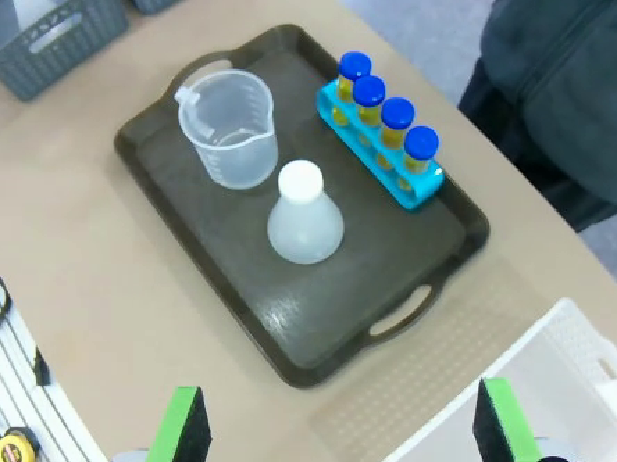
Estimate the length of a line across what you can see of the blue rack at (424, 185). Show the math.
Physical size: about 17.8 cm
Edge pixels: (322, 87), (431, 196)
Size in pixels = sqrt((431 - 322)^2 + (196 - 87)^2) = 154 px
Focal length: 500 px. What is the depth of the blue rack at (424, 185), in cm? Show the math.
Depth = focal length * physical size / size in pixels = 500 * 17.8 / 154 = 57.8 cm
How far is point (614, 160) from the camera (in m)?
0.55
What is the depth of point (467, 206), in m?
0.56
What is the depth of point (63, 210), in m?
0.58
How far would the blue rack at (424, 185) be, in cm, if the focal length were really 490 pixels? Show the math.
Depth = focal length * physical size / size in pixels = 490 * 17.8 / 154 = 56.6 cm
